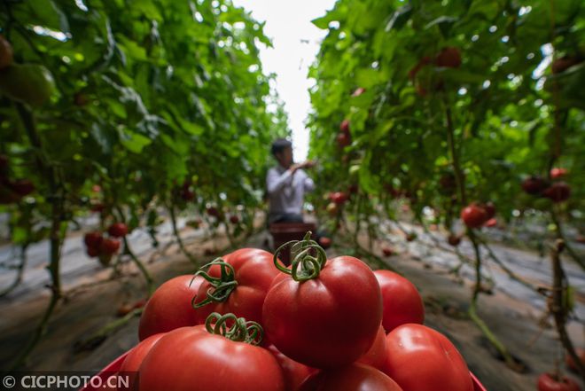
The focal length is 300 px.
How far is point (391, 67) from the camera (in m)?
0.664
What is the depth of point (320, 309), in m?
0.297
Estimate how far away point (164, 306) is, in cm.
35.7
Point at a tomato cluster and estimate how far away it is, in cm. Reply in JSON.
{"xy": [547, 187], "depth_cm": 85.0}
